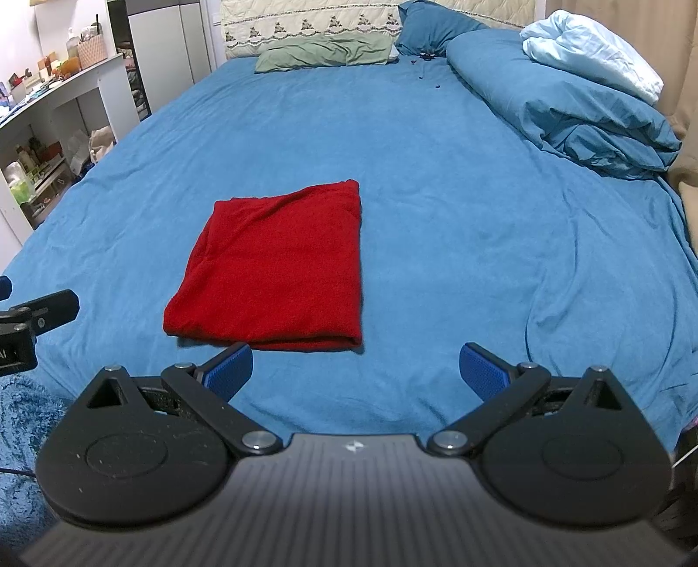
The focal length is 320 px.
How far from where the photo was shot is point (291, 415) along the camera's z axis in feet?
0.974

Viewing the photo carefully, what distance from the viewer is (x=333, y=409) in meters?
0.300

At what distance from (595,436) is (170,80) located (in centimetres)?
188.8

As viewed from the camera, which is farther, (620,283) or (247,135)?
(247,135)

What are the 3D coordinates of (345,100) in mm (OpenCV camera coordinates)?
(-30, -527, 879)

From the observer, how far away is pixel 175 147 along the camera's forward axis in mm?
741

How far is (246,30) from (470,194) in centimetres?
173.9

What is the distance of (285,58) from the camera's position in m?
1.210

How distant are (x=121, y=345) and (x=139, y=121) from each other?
124.3 cm

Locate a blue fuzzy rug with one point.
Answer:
[18, 436]

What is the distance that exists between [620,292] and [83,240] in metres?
0.980

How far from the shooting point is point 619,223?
0.467 metres

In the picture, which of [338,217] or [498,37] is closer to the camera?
[338,217]

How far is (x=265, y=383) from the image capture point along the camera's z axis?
12.54 inches

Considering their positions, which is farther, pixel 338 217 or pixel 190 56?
pixel 190 56

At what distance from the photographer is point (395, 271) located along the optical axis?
0.418 meters

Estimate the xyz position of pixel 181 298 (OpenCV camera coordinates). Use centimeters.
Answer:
(-21.8, 3.1, 36.4)

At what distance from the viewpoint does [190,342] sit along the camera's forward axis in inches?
13.85
